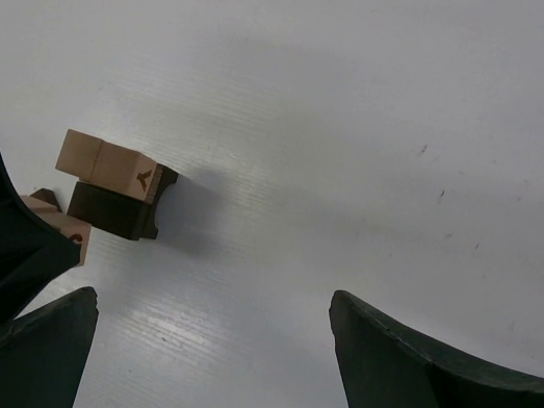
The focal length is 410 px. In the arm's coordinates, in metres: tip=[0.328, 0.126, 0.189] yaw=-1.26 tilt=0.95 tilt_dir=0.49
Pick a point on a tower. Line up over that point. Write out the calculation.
Tower: pixel (117, 186)
Where the gripper would land: (278, 283)
Error right in the image ≈ -0.097 m
Error up in the image ≈ 0.067 m
Image right, in the arm's axes = (cos(yaw), sin(yaw)) = (cos(-1.26), sin(-1.26)) = (0.306, -0.952)
Image up, in the arm's axes = (-sin(yaw), cos(yaw)) = (0.952, 0.306)
Move = error right * image right + error up * image up = -0.097 * (0.306, -0.952) + 0.067 * (0.952, 0.306) = (0.034, 0.113) m
New position = tip + move = (0.328, 0.126) + (0.034, 0.113) = (0.362, 0.239) m
Length of the move = sqrt(0.034^2 + 0.113^2) = 0.118 m
Lined up to begin with (within 0.02 m)? 0.118 >= 0.02, so no
